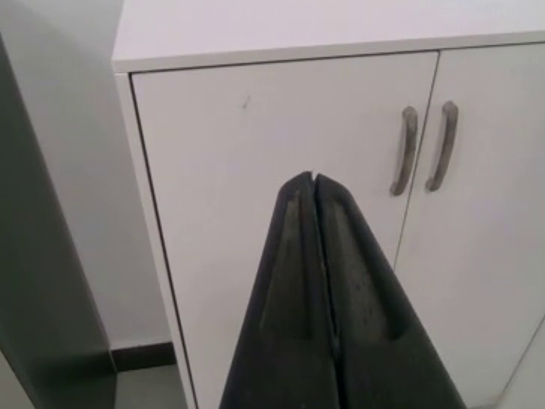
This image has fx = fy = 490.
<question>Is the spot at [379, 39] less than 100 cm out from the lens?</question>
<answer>Yes.</answer>
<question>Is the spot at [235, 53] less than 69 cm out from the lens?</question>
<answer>Yes.</answer>
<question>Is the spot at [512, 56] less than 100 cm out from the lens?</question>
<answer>Yes.</answer>
